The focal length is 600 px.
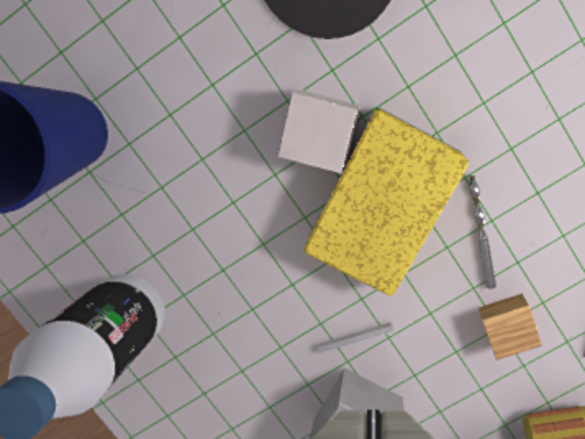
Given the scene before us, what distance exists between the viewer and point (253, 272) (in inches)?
17.07

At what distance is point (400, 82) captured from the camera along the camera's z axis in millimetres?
385

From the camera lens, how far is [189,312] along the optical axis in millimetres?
449

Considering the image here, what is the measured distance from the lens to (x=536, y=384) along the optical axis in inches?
16.54

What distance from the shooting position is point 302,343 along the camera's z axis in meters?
0.44

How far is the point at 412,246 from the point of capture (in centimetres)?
37.3

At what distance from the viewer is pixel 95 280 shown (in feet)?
1.49

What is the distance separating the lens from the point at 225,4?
15.44 inches

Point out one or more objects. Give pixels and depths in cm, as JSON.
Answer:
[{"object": "cup", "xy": [5, 141], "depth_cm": 40.4}, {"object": "sponge", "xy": [385, 202], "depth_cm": 36.9}, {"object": "block", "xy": [318, 130], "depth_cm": 36.2}, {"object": "bottle", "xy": [76, 356], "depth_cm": 35.1}]
